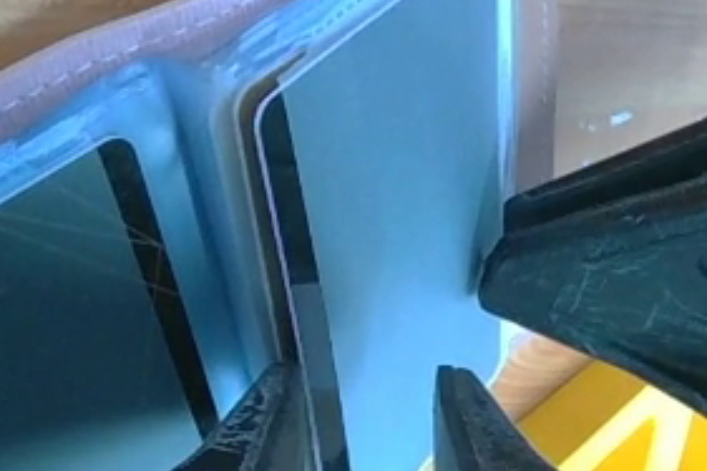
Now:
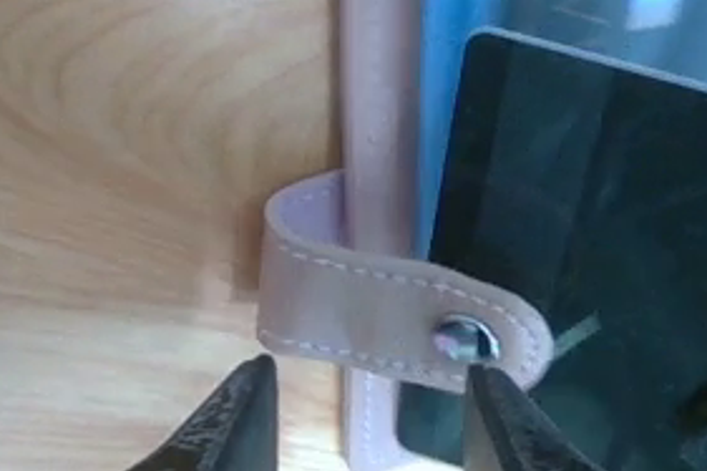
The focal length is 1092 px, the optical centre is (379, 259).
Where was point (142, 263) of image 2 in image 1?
out of view
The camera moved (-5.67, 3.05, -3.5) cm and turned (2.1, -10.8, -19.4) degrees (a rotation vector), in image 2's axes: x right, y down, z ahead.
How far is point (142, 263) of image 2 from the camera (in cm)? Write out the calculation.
In image 1: out of view, so can't triangulate
Estimated depth: about 15.1 cm
